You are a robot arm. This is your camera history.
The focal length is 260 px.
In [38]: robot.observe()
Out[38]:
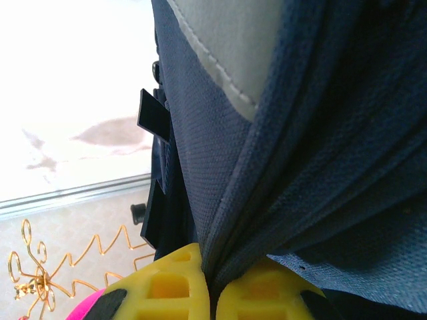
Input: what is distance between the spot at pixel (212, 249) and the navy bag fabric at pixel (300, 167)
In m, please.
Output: 0.031 meters
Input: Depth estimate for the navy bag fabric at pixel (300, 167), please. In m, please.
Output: 0.055 meters
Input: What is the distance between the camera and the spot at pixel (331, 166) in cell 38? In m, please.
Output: 0.054 meters
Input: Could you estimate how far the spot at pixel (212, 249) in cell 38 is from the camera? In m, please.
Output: 0.069 meters
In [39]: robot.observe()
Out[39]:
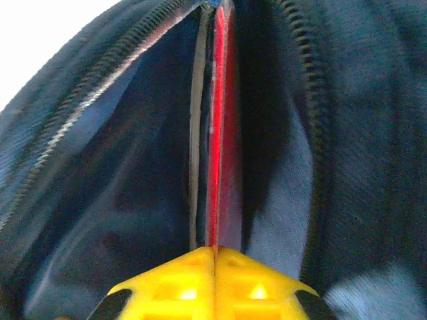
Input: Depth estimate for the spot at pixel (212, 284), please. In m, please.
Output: 0.066 meters
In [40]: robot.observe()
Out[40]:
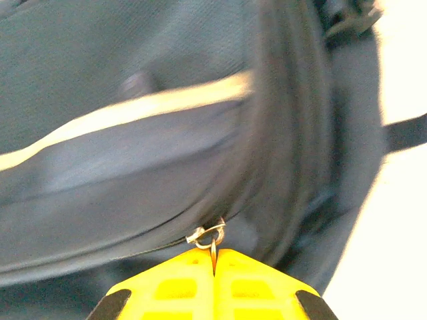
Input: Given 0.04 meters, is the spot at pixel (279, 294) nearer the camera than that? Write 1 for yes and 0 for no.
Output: 0
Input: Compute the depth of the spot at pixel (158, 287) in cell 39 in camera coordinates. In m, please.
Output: 0.067 meters
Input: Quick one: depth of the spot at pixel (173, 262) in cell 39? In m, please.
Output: 0.079 meters
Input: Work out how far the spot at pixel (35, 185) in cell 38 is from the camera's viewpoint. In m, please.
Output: 0.699 meters
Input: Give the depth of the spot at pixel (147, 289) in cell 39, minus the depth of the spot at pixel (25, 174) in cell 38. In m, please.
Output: -0.581 meters
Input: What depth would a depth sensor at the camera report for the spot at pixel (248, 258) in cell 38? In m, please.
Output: 0.065 meters
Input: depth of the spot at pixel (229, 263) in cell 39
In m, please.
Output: 0.079 meters
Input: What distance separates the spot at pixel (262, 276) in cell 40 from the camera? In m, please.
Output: 0.071 meters
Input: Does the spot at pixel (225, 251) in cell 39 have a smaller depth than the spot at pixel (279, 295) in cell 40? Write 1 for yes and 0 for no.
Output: 0
